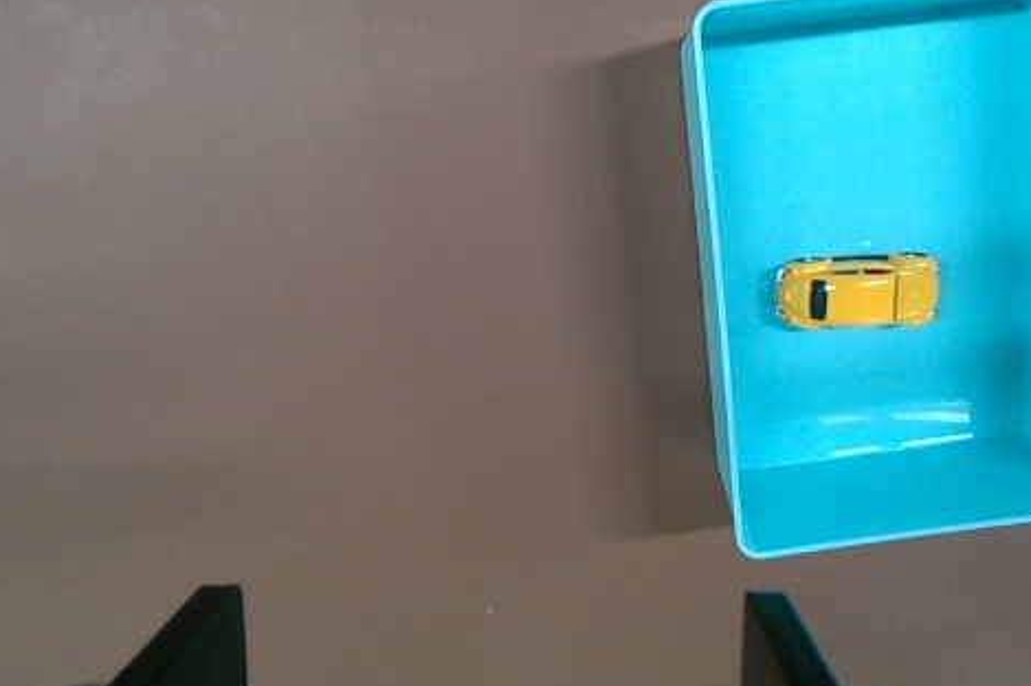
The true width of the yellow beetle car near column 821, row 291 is 4.6 cm.
